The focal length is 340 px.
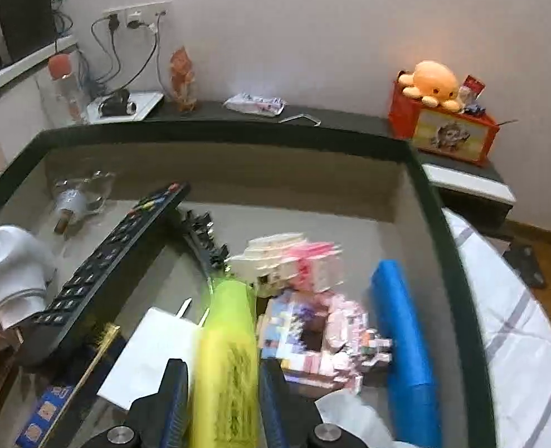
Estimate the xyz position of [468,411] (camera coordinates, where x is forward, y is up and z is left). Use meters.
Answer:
(0.103, -0.066, -0.078)

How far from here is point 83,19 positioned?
931 mm

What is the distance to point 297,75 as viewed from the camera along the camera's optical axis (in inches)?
43.13

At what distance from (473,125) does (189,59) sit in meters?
0.93

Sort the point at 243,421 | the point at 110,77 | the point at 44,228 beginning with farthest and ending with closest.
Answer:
the point at 110,77 → the point at 44,228 → the point at 243,421

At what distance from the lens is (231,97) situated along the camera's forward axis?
3.802 feet

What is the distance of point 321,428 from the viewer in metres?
0.07

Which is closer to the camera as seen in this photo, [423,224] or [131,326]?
[131,326]

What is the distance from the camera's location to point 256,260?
0.17 m

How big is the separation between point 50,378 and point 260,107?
1058 mm

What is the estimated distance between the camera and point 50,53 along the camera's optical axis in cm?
84.5

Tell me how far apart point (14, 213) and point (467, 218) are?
1098 mm

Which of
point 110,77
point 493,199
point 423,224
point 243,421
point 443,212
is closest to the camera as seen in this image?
point 243,421

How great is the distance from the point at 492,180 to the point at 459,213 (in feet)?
0.56

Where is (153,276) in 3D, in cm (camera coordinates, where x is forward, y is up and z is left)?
(18.8, -3.0, 7.0)

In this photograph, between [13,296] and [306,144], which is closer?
[13,296]

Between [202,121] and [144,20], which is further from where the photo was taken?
[144,20]

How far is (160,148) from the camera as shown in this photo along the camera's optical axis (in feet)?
0.79

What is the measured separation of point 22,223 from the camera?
20.0cm

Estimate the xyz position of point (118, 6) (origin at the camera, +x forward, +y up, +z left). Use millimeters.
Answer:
(915, 774, 481)

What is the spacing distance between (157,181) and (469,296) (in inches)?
8.70

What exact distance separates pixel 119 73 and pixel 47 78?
28.8 cm

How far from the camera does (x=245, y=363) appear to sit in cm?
10.9
